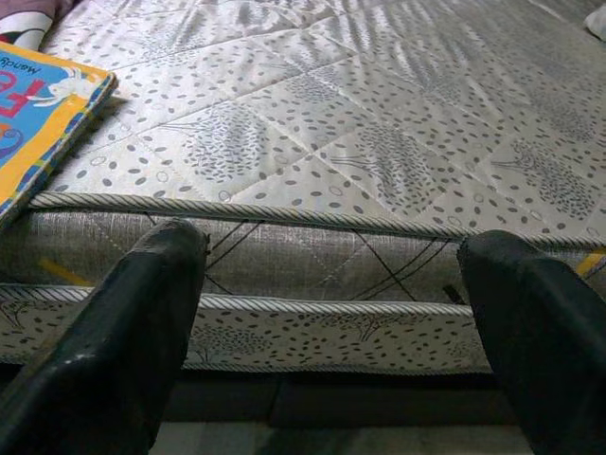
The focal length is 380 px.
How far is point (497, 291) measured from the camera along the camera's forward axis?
81mm

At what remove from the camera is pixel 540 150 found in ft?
1.300

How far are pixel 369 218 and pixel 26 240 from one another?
0.769ft

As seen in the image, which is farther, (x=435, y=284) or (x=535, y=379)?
(x=435, y=284)

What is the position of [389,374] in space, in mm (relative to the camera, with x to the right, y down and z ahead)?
(92, 165, 420)

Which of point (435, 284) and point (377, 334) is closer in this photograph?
point (435, 284)

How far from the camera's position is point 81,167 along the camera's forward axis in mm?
274

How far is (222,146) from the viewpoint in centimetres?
31.1

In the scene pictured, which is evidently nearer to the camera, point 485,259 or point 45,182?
point 485,259

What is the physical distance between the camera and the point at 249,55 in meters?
0.423

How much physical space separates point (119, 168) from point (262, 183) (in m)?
0.105

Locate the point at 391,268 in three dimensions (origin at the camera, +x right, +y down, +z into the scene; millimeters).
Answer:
(65, 34, 289)

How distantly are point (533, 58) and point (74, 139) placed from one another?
0.625 m

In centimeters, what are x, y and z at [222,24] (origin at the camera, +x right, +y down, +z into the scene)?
(-10.2, -24.5, 46.5)

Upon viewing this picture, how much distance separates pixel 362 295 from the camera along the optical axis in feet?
0.974

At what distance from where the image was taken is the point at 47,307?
287mm

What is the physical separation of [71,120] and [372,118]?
0.262 meters

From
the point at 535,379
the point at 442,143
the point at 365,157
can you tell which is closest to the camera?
the point at 535,379

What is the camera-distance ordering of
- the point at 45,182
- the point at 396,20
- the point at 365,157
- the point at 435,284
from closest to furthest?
the point at 45,182 < the point at 435,284 < the point at 365,157 < the point at 396,20

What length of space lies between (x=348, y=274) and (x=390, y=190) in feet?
0.261

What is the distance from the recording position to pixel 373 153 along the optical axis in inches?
13.37

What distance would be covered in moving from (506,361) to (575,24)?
36.46 inches

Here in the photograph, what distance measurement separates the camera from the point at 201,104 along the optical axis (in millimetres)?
345
